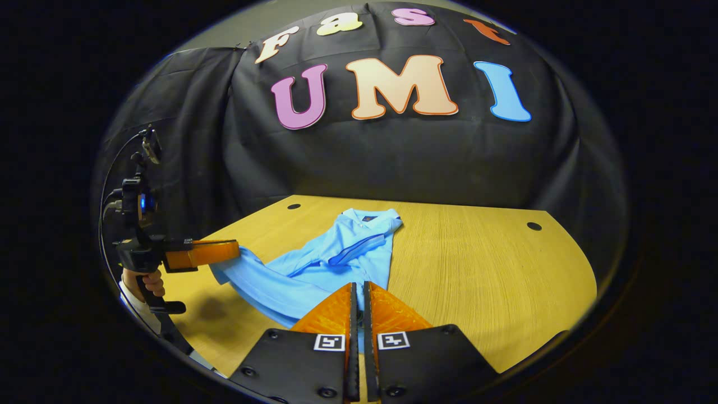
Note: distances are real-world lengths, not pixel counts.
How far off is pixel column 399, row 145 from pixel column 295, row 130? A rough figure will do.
0.43m
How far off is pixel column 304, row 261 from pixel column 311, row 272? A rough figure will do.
0.03m
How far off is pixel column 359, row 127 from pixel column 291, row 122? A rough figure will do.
0.30m
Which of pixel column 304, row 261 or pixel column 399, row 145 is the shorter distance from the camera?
Pixel column 304, row 261
